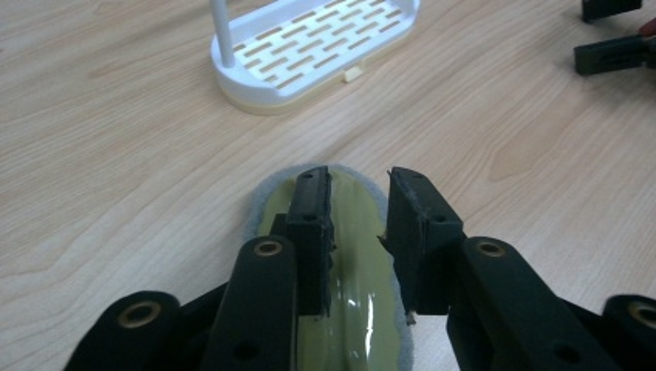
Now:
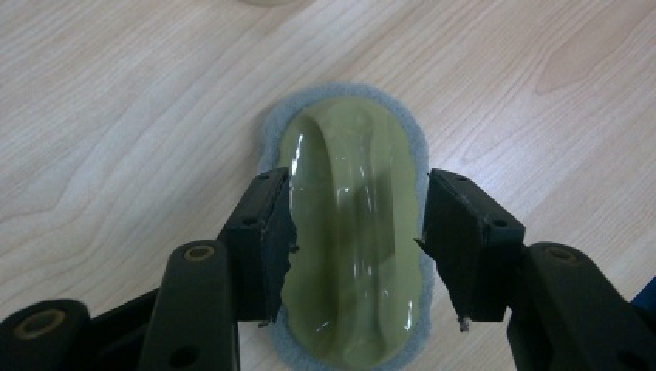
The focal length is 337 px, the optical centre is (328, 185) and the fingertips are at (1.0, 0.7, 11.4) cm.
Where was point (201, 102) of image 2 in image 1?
[202, 182]
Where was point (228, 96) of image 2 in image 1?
[225, 178]
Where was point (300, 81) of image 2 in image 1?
[287, 167]
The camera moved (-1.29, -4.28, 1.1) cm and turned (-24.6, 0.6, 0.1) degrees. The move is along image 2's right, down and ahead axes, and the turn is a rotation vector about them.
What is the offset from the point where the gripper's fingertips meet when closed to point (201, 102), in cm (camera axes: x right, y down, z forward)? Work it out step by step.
In image 1: (202, 182)
Lens distortion: small
Without the rotation = (202, 182) rotated by (24.6, -0.6, -0.1) degrees = (184, 27)
Parallax in y = 27 - 102 = -75 px
Pixels from centre = 27 - 185 = -158 px
Depth = (focal length * move down - pixels from centre * move ahead) / parallax = (337 * (-4.28) - (-158) * 1.1) / (-75) = (-1442.36 - (-173.8)) / (-75) = -1268.56 / (-75) = 16.9 cm
Right of the camera = (x - centre x) * depth / focal length = (201 - 328) * 16.9 / 337 = -6.4 cm
Down from the camera = (y - centre y) * depth / focal length = (102 - 185) * 16.9 / 337 = -4.2 cm
From the fingertips = (right, down, depth) - fingertips = (-6.4, -4.2, 16.9) - (1.0, 0.7, 11.4) = (-7.4, -4.9, 5.5) cm
Is that point where the fingertips would close? no
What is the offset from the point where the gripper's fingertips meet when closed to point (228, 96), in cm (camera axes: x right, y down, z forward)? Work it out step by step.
In image 1: (225, 178)
Lens distortion: small
Without the rotation = (225, 178) rotated by (24.6, -0.6, -0.1) degrees = (209, 22)
Parallax in y = 22 - 96 = -74 px
Pixels from centre = 22 - 185 = -163 px
Depth = (focal length * move down - pixels from centre * move ahead) / parallax = (337 * (-4.28) - (-163) * 1.1) / (-74) = (-1442.36 - (-179.3)) / (-74) = -1263.06 / (-74) = 17.1 cm
Right of the camera = (x - centre x) * depth / focal length = (228 - 328) * 17.1 / 337 = -5.1 cm
Down from the camera = (y - centre y) * depth / focal length = (96 - 185) * 17.1 / 337 = -4.5 cm
From the fingertips = (right, down, depth) - fingertips = (-5.1, -4.5, 17.1) - (1.0, 0.7, 11.4) = (-6.1, -5.2, 5.7) cm
Is that point where the fingertips would close? no
